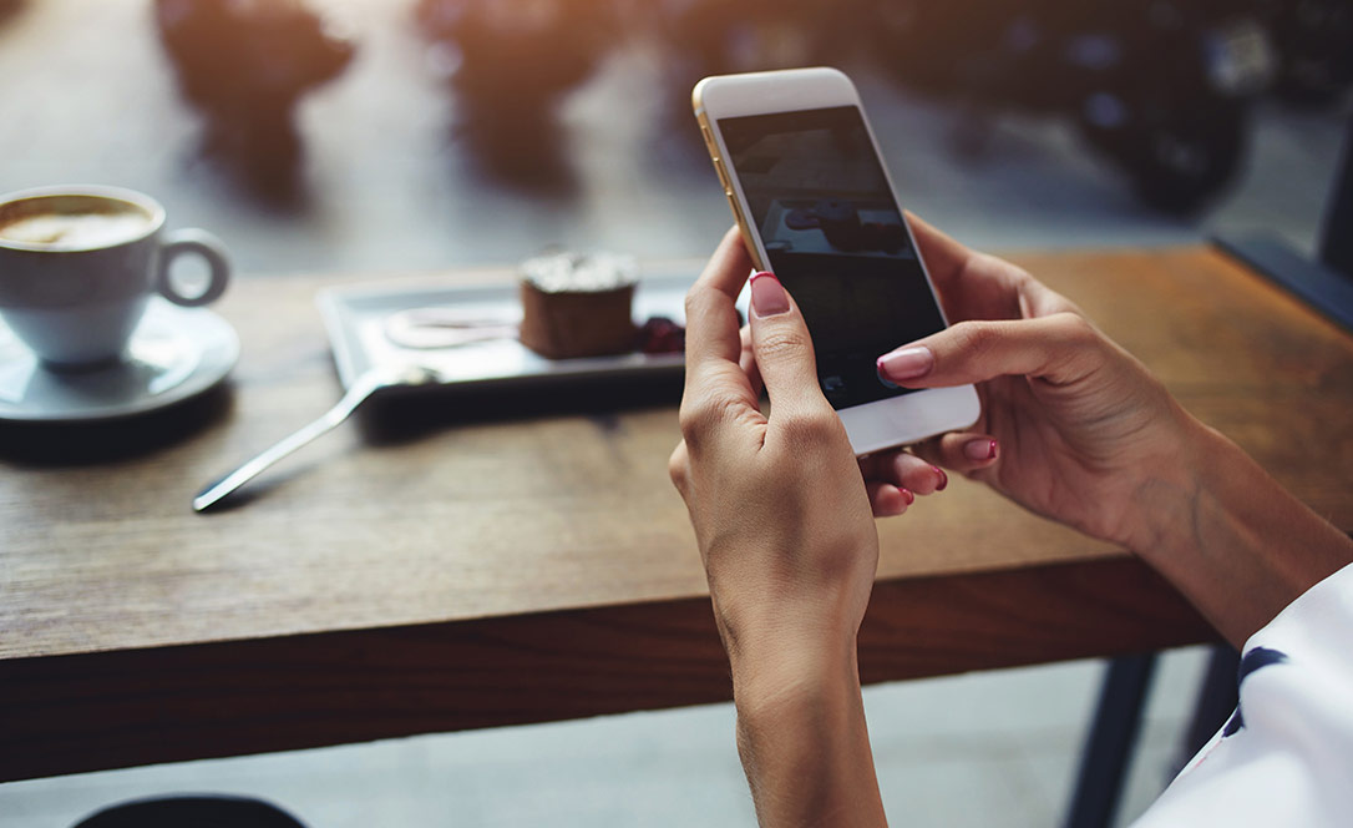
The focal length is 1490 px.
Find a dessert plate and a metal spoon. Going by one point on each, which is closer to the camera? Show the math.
Dessert plate: at (477, 331), depth ≈ 71.8 cm
Metal spoon: at (317, 425), depth ≈ 63.5 cm
Comparison: 63.5 < 71.8
Answer: metal spoon
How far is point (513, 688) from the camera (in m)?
0.572
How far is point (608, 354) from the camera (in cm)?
70.6
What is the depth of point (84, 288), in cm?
62.0
